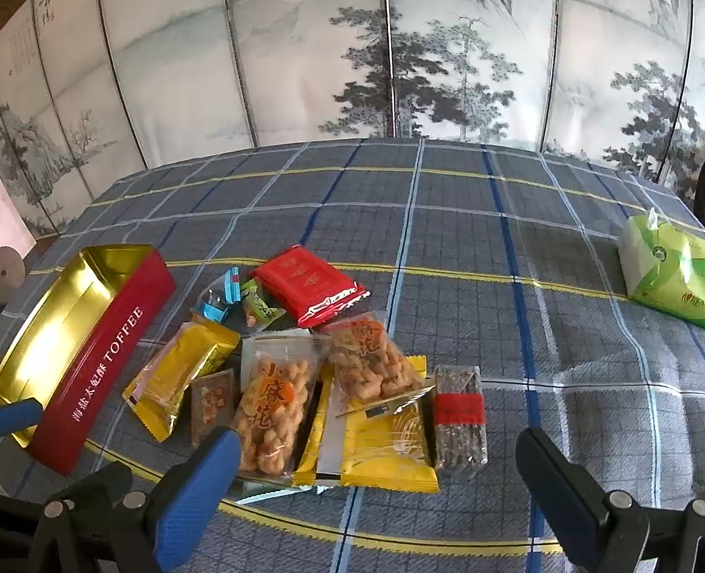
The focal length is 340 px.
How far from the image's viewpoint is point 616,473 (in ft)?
0.45

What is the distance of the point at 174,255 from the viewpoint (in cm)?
36.7

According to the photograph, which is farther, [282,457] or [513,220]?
[513,220]

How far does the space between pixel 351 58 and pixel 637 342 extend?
3.199 ft

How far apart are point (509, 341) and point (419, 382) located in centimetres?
9.3

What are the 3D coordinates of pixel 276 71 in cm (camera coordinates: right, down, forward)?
(-24.8, -68.9, 89.2)

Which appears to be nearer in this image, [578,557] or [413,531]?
[578,557]

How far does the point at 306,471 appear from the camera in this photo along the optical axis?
14.9cm

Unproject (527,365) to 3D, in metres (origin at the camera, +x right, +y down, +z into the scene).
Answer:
(0.123, 0.054, 0.208)

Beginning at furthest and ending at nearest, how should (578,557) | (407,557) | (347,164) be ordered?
(347,164) > (407,557) > (578,557)

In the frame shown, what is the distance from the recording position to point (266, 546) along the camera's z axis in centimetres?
14.3

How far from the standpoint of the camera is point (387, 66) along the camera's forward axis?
81.9 cm

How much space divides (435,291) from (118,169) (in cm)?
151.9

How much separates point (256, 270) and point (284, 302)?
0.180ft

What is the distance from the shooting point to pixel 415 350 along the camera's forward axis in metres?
0.23

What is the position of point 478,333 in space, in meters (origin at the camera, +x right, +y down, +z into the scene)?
(0.094, 0.034, 0.237)

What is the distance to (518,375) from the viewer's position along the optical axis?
204mm

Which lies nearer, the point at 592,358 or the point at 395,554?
the point at 395,554

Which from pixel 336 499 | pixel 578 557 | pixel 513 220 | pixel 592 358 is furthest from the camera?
pixel 513 220

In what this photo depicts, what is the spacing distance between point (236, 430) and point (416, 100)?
99.1cm

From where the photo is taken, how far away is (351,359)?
193 mm

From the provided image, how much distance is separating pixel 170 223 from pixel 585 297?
51.7 cm

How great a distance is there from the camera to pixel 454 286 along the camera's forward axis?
275 mm
